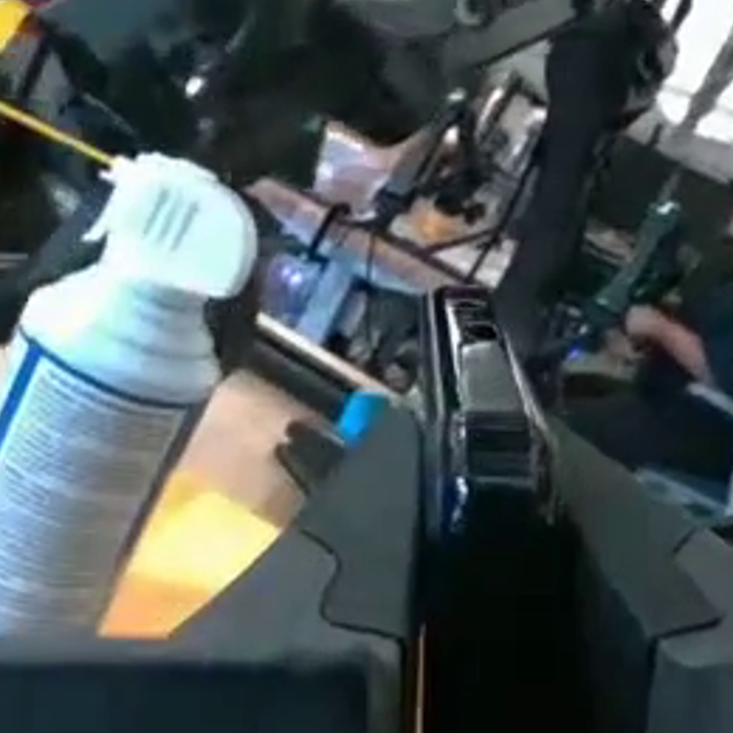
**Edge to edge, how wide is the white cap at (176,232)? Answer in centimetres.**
4.9

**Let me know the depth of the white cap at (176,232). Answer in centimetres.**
28.9

